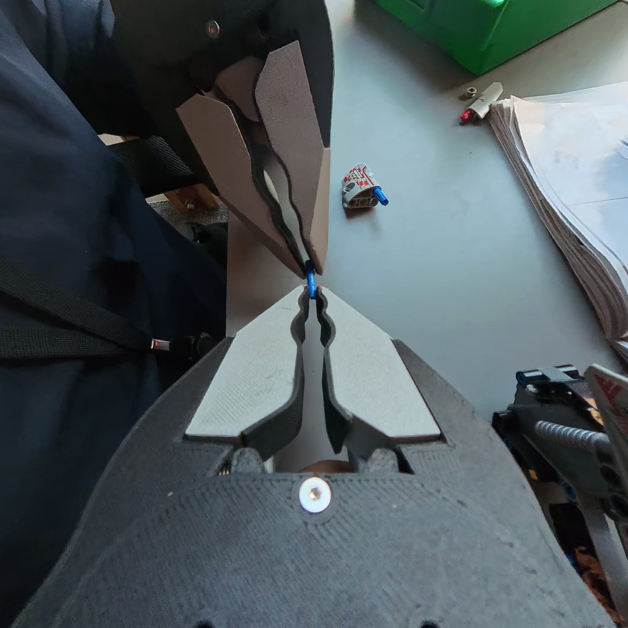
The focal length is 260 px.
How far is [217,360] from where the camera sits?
8.6 cm

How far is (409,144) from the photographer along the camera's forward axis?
21.1 centimetres

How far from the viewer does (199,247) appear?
0.302 metres

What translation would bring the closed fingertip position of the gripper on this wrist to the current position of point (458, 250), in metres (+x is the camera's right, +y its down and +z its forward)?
(0.098, -0.029, 0.025)

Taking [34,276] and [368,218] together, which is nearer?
[34,276]

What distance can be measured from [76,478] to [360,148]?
29.2 cm

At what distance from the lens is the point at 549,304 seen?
161mm

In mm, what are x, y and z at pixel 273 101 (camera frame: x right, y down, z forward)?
(-18, -95, 119)

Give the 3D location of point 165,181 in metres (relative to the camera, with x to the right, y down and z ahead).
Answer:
(-0.190, -0.169, 0.335)

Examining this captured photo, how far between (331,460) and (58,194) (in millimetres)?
225

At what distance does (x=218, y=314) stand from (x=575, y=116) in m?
0.335

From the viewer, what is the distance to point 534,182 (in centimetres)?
18.2

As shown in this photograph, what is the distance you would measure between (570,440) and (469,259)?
115 millimetres

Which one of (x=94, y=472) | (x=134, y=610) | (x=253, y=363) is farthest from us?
(x=94, y=472)

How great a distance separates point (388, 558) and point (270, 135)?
5.94 inches

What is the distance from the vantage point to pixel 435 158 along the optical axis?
0.669 ft

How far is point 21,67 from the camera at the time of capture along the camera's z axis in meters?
0.163

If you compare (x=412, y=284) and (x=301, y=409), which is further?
(x=412, y=284)

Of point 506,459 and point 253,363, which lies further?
point 253,363

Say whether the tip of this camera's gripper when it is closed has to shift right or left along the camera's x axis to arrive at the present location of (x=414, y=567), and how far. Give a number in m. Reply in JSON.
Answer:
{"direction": "right", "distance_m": 0.016}

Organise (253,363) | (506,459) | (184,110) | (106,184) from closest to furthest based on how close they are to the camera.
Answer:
(506,459)
(253,363)
(184,110)
(106,184)

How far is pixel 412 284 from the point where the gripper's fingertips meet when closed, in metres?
0.068

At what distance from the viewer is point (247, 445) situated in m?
0.064

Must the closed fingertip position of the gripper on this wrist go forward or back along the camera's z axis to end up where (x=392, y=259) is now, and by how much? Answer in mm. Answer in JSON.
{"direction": "forward", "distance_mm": 26}

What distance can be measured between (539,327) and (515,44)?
0.238 m

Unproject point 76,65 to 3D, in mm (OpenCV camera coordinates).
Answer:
(-209, -219, 232)

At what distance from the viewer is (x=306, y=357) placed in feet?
0.531
